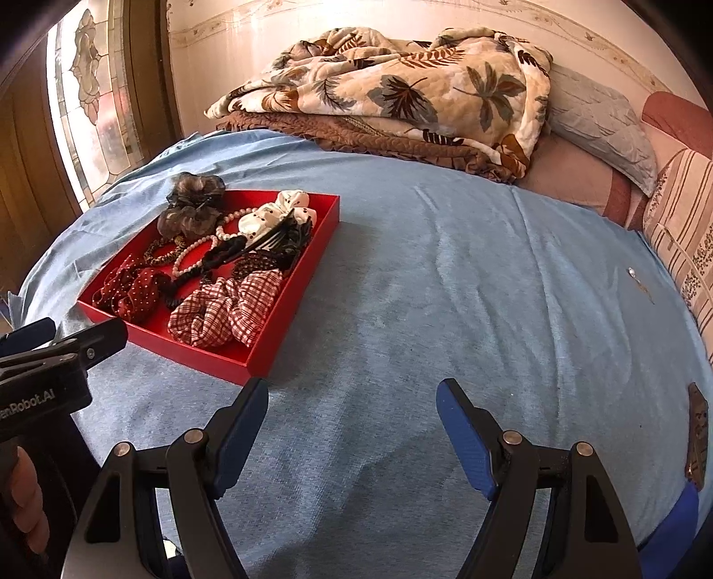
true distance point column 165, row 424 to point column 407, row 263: 266mm
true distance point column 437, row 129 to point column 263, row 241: 454mm
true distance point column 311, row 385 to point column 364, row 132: 549mm
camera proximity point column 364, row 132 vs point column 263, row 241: point column 263, row 241
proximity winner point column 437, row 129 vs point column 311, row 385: point column 311, row 385
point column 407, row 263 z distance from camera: 279mm
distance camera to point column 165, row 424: 152mm
